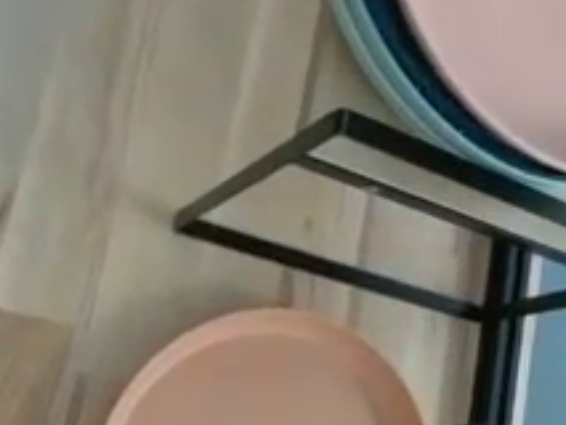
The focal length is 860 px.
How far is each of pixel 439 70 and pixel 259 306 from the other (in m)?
0.207

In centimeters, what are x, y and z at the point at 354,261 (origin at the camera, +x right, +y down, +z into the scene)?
(4.2, 2.9, 51.8)

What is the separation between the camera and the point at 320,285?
506mm

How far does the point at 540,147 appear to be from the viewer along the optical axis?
1.131ft

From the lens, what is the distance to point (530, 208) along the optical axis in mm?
347

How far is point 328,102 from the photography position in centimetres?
35.6

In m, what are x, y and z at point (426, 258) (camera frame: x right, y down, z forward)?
(0.089, 0.028, 0.539)

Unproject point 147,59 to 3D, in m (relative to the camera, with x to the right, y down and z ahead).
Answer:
(-0.065, -0.077, 0.490)

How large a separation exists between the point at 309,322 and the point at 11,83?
183mm

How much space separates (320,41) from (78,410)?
0.687 feet

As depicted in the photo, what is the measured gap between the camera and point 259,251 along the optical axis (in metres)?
0.492

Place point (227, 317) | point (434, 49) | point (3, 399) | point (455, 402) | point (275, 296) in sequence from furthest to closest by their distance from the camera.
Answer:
point (455, 402), point (275, 296), point (227, 317), point (3, 399), point (434, 49)

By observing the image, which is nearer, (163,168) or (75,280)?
(75,280)

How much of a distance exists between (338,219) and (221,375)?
116 mm

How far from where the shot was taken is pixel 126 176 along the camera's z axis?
0.472 meters

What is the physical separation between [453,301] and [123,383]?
204 mm

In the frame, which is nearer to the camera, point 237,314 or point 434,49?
point 434,49

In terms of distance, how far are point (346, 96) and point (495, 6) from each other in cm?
7.5

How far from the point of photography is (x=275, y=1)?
0.530 metres

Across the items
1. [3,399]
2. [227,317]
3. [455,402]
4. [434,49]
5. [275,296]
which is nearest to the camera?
[434,49]

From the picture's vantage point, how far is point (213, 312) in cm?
47.6

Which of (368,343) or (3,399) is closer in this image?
(3,399)

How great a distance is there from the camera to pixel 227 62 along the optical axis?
51.0 centimetres
